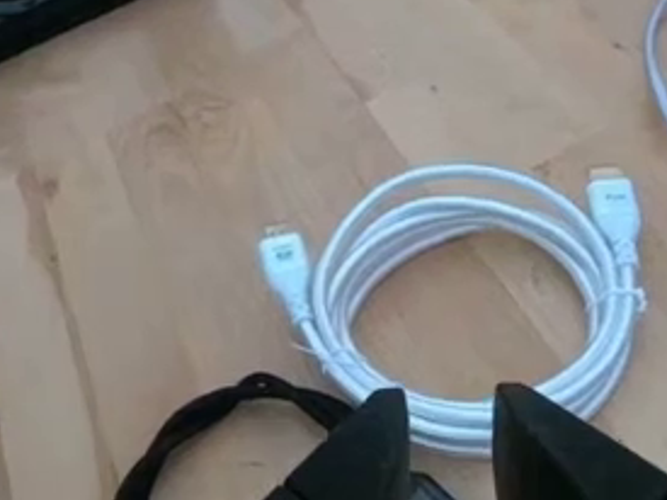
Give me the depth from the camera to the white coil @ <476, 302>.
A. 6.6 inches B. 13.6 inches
B

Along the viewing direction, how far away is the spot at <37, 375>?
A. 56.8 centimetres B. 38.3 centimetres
B

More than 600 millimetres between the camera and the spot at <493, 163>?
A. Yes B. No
B

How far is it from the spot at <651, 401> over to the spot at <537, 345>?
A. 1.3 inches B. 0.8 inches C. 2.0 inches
C

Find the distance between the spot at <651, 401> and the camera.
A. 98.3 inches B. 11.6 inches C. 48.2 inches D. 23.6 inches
B

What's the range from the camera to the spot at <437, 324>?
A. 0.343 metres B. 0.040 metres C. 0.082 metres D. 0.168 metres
A

